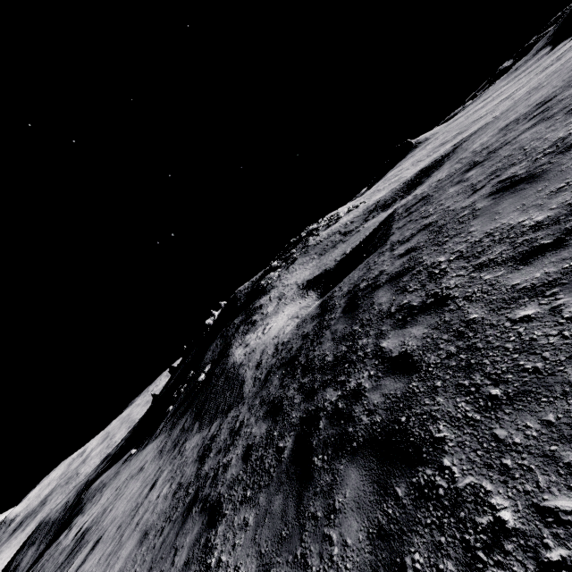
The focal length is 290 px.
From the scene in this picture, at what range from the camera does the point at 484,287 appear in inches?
137

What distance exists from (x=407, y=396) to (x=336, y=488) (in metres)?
1.24

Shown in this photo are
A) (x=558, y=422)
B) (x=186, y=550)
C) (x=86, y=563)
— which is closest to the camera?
(x=558, y=422)

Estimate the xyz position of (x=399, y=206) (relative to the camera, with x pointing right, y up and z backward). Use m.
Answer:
(5.58, 3.95, -14.11)

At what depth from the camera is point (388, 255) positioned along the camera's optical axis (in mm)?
8258

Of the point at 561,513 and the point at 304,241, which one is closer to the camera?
the point at 561,513

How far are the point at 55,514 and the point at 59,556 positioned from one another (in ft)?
196

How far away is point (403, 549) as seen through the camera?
2.05 m

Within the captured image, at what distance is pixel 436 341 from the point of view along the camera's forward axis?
3438mm

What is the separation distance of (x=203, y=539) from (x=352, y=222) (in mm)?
28718

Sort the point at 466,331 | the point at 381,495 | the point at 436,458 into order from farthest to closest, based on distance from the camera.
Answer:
the point at 466,331 → the point at 381,495 → the point at 436,458

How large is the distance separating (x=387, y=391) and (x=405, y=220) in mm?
8142

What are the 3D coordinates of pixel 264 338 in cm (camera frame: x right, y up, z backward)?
(-119, -296, -1619)

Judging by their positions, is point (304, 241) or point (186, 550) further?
point (304, 241)

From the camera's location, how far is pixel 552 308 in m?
2.46

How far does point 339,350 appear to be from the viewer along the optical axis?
5895 mm

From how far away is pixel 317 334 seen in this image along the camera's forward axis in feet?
27.0

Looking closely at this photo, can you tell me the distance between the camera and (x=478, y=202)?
19.3ft

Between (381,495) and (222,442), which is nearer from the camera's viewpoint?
(381,495)

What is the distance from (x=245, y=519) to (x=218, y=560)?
55 centimetres

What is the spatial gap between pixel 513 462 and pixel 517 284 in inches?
76.0

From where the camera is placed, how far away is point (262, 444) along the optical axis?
18.7 feet

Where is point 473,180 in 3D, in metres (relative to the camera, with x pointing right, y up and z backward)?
(4.90, 2.75, -7.48)
